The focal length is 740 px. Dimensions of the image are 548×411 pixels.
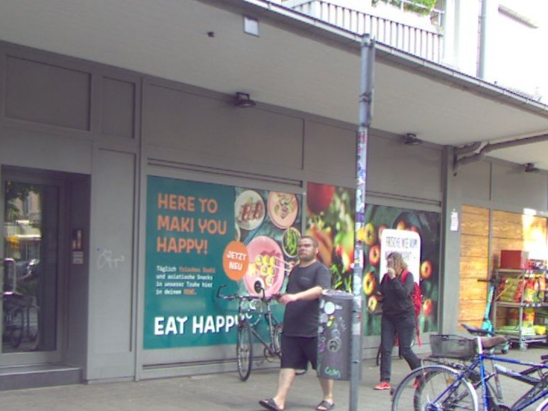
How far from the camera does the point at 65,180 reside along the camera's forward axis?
8.14m

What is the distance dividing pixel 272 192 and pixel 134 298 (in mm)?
2645

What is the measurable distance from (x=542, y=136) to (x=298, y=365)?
23.8ft

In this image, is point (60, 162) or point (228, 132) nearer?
point (60, 162)

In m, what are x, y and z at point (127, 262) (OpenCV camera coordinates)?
(-1.63, 0.60, 8.14)

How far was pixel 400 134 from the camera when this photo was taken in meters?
12.2

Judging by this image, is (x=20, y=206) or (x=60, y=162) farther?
(x=20, y=206)

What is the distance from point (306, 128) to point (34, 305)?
171 inches

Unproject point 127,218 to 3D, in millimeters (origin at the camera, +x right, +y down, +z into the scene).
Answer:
(-1629, 120, 8176)

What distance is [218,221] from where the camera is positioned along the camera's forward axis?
30.4ft

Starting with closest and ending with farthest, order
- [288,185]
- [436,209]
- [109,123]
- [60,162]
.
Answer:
[60,162] → [109,123] → [288,185] → [436,209]

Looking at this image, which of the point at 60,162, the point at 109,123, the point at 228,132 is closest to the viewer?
the point at 60,162

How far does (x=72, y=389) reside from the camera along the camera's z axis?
23.6 feet

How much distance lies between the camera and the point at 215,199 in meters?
9.20

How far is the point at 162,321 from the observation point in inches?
333

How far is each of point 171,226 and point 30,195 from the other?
1.95 m

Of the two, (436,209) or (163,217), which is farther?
(436,209)

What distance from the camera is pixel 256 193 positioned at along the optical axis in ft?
32.0

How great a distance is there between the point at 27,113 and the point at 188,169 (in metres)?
2.20

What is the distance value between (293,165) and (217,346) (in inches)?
105

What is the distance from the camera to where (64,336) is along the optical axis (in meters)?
8.02

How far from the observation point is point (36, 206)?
8966mm

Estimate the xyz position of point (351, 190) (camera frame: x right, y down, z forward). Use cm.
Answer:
(109, -19, 1132)
